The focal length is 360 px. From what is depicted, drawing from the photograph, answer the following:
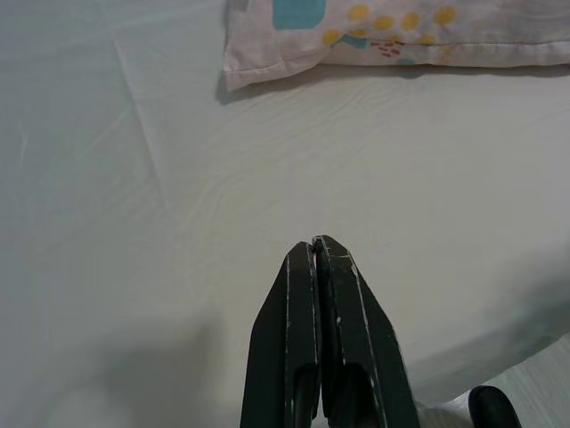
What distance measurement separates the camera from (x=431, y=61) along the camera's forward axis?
0.343 metres

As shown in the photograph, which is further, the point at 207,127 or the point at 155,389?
the point at 207,127

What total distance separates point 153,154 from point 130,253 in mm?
116

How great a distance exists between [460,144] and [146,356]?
34.5 cm

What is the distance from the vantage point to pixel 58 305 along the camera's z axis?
1.179 ft

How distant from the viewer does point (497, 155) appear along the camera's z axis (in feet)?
1.079

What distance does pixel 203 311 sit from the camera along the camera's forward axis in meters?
0.324

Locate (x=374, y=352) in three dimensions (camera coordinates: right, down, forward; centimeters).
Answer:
(1.6, 2.5, 6.7)

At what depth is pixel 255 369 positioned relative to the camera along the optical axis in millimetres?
66

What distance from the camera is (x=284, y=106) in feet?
1.271

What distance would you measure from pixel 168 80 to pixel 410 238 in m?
0.348

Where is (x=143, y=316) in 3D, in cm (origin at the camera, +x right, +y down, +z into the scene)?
(-13.2, 9.4, 33.4)

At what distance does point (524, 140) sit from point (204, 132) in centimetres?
31.9

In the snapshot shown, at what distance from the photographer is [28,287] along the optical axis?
37.8cm

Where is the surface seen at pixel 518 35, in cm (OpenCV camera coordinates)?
(20.1, -15.6, 31.1)

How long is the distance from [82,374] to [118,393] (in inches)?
1.64

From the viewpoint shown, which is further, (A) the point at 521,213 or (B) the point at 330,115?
(B) the point at 330,115

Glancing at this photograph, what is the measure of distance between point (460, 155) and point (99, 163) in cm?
39.2

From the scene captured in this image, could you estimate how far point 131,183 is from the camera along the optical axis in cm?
40.0

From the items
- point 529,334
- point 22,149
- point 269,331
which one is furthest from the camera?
point 22,149

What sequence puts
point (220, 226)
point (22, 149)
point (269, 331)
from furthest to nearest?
1. point (22, 149)
2. point (220, 226)
3. point (269, 331)

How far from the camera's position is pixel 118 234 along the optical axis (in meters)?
0.376
